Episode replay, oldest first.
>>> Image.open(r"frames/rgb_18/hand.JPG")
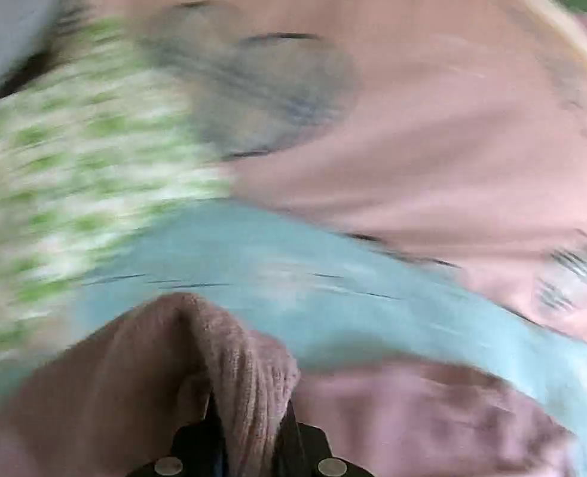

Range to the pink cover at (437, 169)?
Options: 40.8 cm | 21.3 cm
40.8 cm
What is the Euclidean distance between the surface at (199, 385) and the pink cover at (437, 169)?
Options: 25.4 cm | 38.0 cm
38.0 cm
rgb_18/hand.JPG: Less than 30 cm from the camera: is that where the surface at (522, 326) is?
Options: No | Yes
No
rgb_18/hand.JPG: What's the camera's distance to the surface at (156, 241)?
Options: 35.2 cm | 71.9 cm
35.2 cm
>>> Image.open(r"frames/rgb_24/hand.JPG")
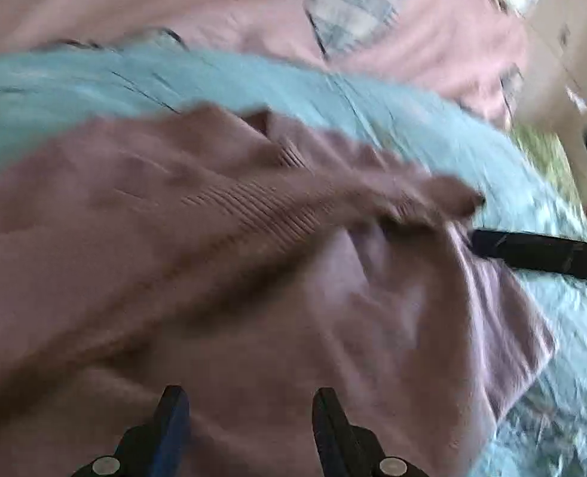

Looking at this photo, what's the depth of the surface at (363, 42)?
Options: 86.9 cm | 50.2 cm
50.2 cm
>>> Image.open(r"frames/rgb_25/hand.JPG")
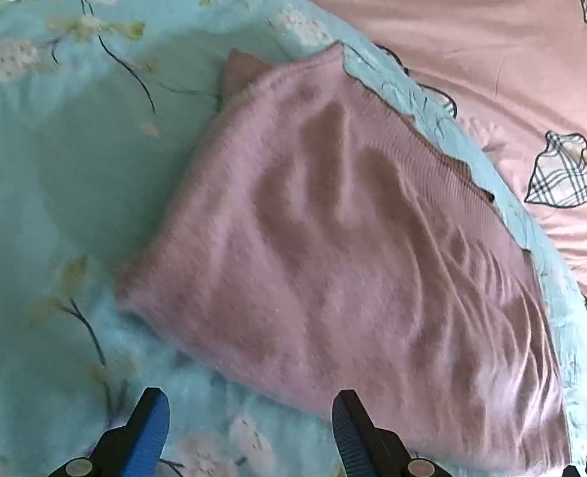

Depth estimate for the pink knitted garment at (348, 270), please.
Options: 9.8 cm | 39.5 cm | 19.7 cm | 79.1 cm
19.7 cm
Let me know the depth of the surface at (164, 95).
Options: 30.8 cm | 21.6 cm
21.6 cm
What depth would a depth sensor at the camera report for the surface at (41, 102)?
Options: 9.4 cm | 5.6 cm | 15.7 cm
15.7 cm
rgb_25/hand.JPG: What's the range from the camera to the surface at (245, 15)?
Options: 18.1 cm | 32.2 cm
32.2 cm
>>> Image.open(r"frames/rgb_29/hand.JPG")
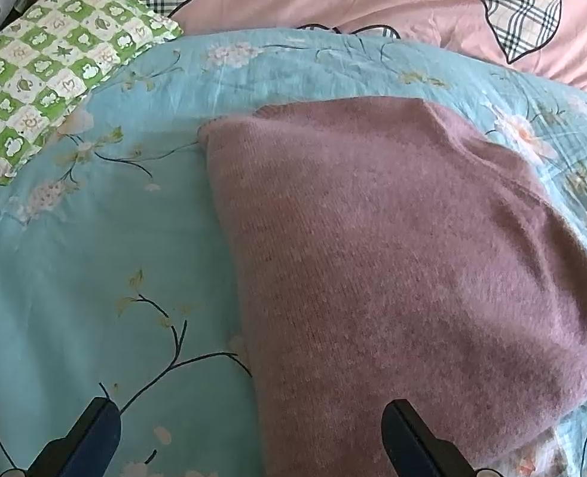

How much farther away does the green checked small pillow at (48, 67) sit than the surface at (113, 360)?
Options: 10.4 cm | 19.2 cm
19.2 cm
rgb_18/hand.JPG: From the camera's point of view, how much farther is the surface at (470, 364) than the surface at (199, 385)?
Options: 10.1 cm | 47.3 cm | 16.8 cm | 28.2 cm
28.2 cm
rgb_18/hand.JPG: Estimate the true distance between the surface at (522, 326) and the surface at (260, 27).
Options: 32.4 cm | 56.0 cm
56.0 cm
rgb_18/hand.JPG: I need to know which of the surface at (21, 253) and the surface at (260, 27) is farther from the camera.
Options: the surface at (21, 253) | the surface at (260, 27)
the surface at (260, 27)
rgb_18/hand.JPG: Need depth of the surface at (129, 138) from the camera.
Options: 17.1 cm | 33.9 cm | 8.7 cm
33.9 cm
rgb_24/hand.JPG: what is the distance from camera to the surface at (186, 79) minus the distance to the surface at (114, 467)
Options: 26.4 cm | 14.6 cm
26.4 cm
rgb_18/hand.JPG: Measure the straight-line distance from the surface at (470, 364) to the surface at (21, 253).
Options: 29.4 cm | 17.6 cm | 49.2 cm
49.2 cm
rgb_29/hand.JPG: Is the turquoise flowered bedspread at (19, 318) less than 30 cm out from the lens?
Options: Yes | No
Yes
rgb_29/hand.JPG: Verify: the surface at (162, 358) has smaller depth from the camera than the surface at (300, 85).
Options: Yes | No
Yes
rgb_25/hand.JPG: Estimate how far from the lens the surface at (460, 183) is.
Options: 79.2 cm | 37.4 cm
37.4 cm
